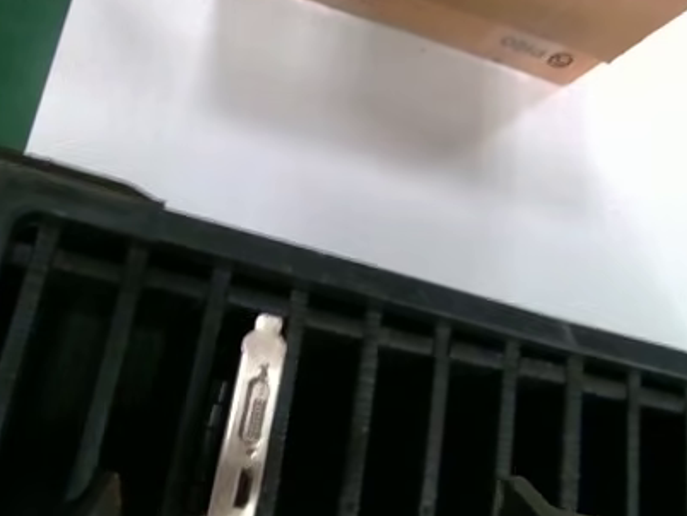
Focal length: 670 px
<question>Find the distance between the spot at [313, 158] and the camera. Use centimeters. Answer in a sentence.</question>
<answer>The spot at [313, 158] has a depth from the camera of 48 cm.</answer>
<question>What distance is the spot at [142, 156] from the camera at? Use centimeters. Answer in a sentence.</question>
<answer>The distance from the camera to the spot at [142, 156] is 43 cm.</answer>
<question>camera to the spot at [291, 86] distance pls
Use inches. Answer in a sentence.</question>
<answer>Along the camera's viewing axis, the spot at [291, 86] is 19 in out.</answer>
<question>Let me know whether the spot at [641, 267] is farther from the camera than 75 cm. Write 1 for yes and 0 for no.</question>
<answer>0</answer>
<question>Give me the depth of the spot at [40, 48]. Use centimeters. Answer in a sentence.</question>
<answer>The spot at [40, 48] is at a depth of 111 cm.</answer>
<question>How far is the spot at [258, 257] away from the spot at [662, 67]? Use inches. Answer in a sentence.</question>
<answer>As the crow flies, the spot at [258, 257] to the spot at [662, 67] is 20 in.</answer>
